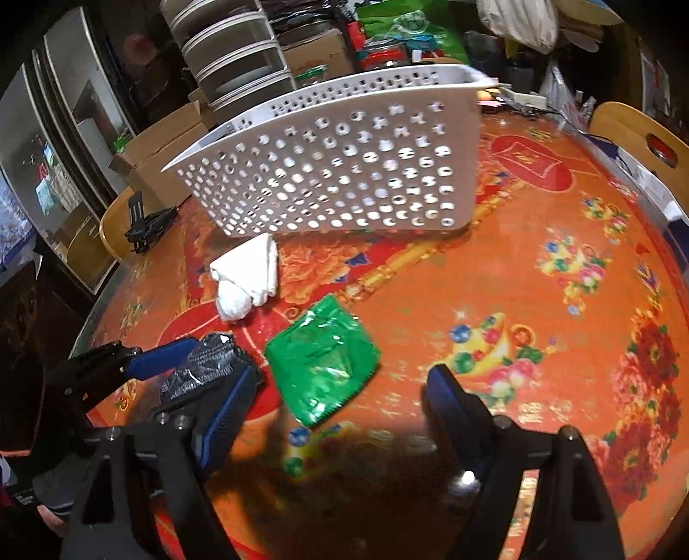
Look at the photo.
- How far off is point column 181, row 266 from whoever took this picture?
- The z-distance from the camera to point column 181, row 266 is 316 mm.
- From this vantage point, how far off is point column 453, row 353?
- The z-distance from the camera to point column 453, row 353 is 148 mm.
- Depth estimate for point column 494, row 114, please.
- The distance from the camera to point column 494, row 114 comes out to 369 mm.
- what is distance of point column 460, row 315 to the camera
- The depth of point column 460, row 315 is 161 mm.
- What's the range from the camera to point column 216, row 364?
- The image puts point column 216, row 364 at a depth of 143 mm.
